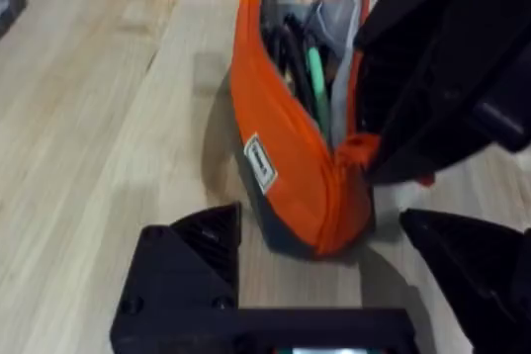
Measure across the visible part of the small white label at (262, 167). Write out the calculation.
Real span ~ 3.5 cm
Edge pixels: (250, 139), (271, 185)
Apparent span = sqrt((271 - 250)**2 + (185 - 139)**2) = 51 px
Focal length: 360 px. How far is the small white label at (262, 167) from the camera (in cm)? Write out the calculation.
Distance from the camera = focal length * real span / apparent span = 360 * 3.5 / 51 = 24.7 cm
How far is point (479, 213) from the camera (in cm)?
29.0
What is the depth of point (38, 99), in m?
0.302
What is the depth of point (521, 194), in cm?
30.4
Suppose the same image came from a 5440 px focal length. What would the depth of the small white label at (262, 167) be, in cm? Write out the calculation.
Distance from the camera = focal length * real span / apparent span = 5440 * 3.5 / 51 = 373.3 cm
